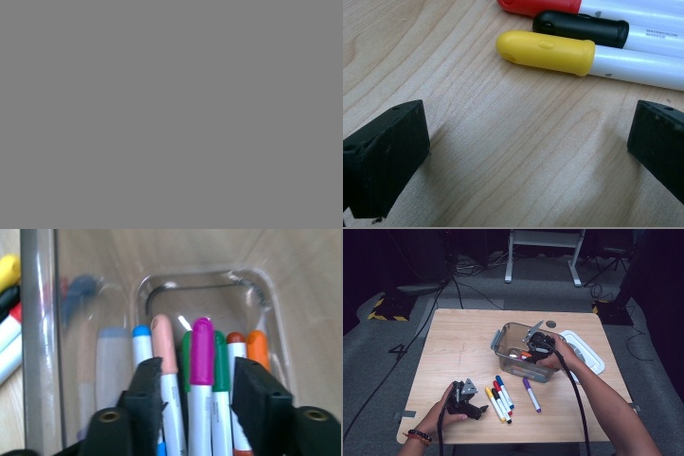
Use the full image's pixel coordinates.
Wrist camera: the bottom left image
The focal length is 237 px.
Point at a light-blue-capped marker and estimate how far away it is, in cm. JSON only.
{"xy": [141, 341], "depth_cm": 17.9}
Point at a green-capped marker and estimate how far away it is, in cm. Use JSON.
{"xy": [219, 375], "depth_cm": 17.6}
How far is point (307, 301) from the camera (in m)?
0.21
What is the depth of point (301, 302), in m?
0.21
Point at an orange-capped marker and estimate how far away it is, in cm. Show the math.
Location: (256, 344)
Edge pixels: (247, 352), (268, 350)
Size in the image = √((268 − 247)² + (352 − 350)²) = 21 px
Physical size ≈ 1.6 cm
Distance from the camera = focal length × physical size ÷ size in the image = 237 × 1.6 ÷ 21 = 18.1 cm
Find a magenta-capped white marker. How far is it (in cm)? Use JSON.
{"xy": [200, 387], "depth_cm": 17.0}
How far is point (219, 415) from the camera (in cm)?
17.2
